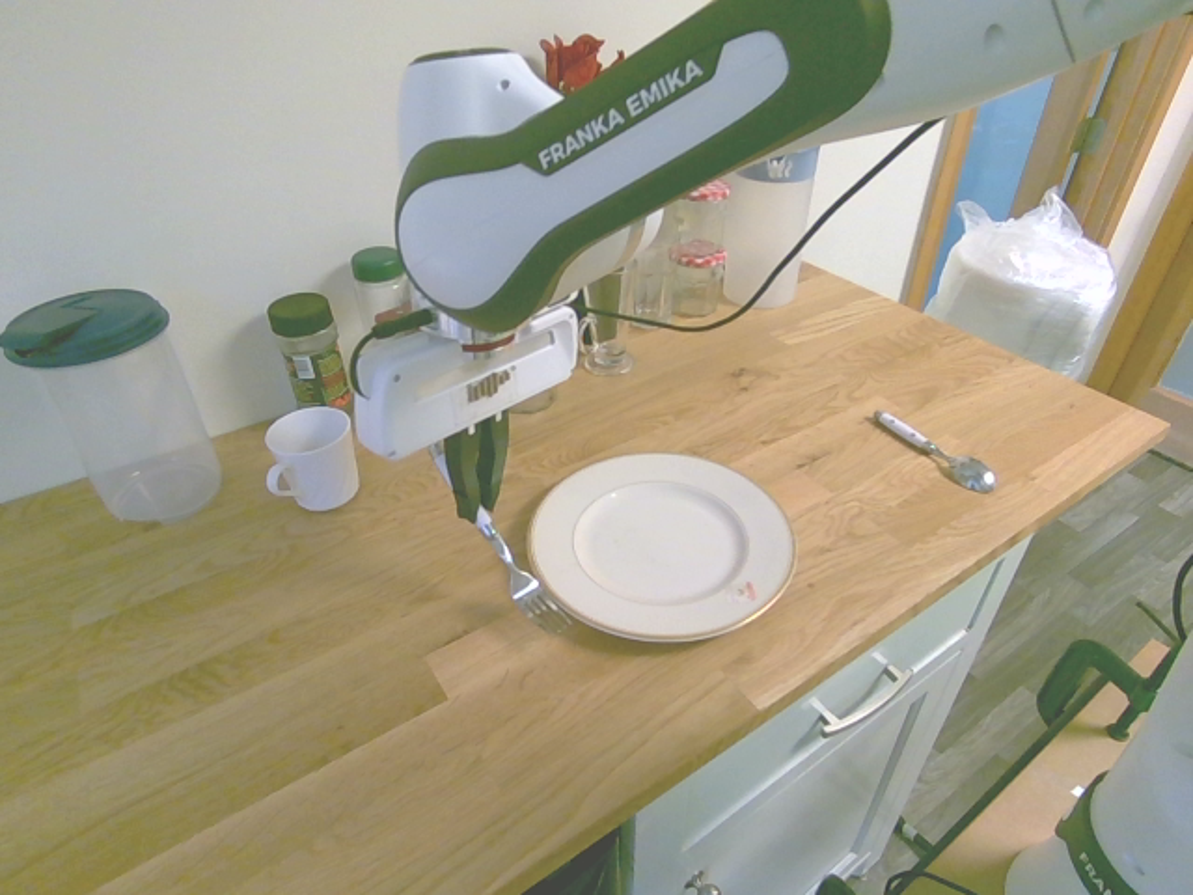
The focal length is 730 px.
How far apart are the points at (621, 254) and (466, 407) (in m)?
0.18
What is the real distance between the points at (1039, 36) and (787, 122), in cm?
9.8
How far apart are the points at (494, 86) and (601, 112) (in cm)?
15.2
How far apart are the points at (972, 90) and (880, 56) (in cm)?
5.3
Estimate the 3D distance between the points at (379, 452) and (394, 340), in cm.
7.8
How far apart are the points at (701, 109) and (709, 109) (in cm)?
0.3
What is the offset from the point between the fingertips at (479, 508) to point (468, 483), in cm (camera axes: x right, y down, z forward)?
-0.3, -2.3, -3.6
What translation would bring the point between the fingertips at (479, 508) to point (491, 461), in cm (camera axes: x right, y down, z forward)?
1.4, -4.1, -2.9
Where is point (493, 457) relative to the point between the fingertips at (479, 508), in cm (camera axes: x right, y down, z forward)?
1.5, -4.4, -2.9
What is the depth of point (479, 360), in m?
0.54
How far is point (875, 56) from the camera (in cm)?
27.4
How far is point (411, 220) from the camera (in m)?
0.36
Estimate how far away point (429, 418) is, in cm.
52.5
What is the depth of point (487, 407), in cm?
56.6
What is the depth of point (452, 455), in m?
0.59
